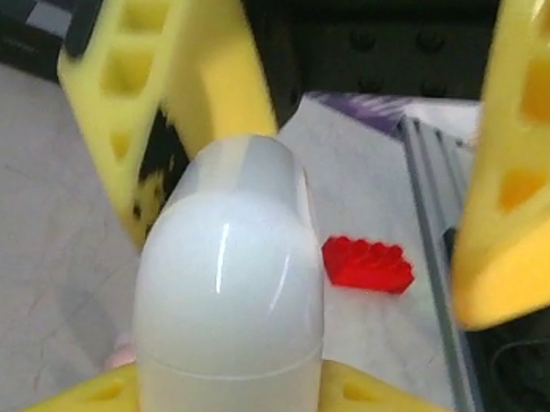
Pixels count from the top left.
is the camera less than 60 centimetres away from the spot at 38,283
Reply YES or NO.
YES
camera to the spot at 290,30 longer than camera to the spot at 271,365? Reply YES or NO.
YES
closest to cam between the spot at 201,392 and the spot at 429,267?
the spot at 201,392
How far back from the lens is the spot at 455,191, in centimetres? A rough figure will do. Don't use digits.
sixty-four centimetres
How far is it from the spot at 38,283 over to the spot at 429,267, in centimetres? A rough figure will do. Don't use digits.
thirty-two centimetres
how far between the spot at 530,73 and the spot at 271,365
Answer in centimetres. A rough figure will do. Don't use digits.
five centimetres
So how far is the spot at 290,30 from the spot at 455,191, in centimetres? A rough figure will do. Don't use digits.
fifty-two centimetres
